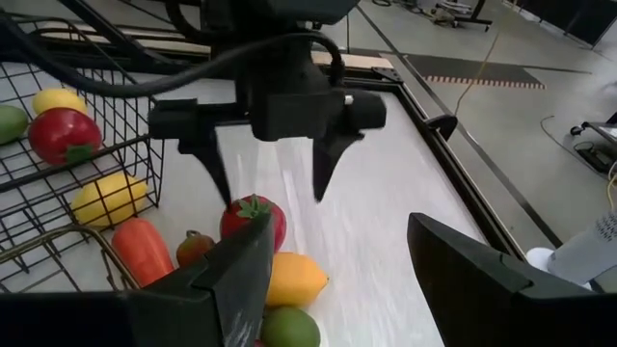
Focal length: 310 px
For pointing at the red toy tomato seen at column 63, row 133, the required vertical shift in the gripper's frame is down.
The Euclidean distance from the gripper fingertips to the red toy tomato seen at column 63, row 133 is 38 centimeters.
